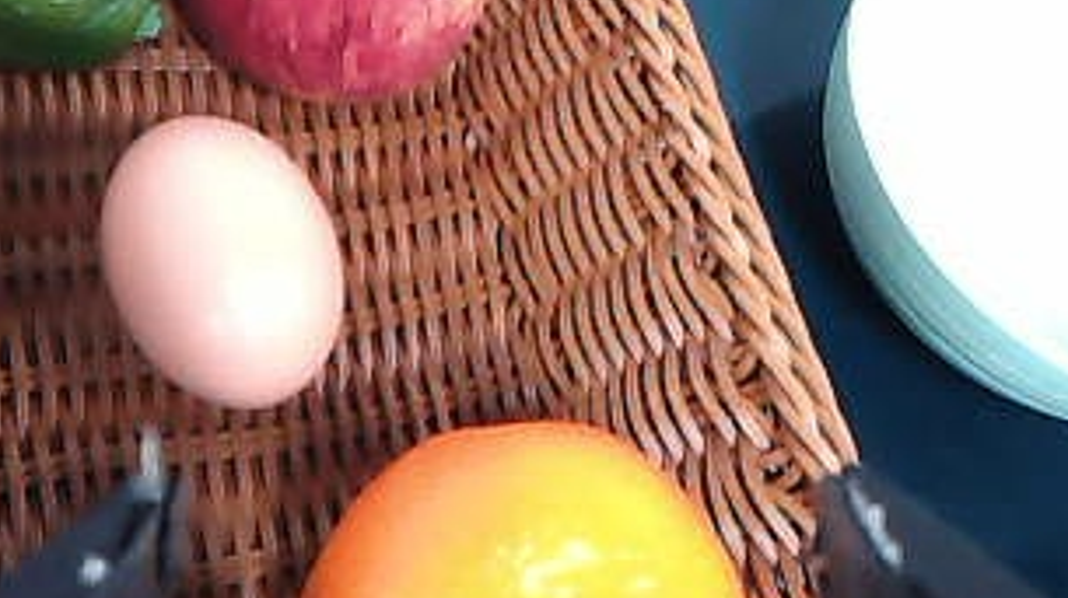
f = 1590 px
Can I get the width of the pale egg @ (225, 271)? Reply in plain English. Close to 4.5 centimetres.
I'd like the distance from the camera to the pale egg @ (225, 271). Reply in plain English. Somewhere near 29.2 centimetres.
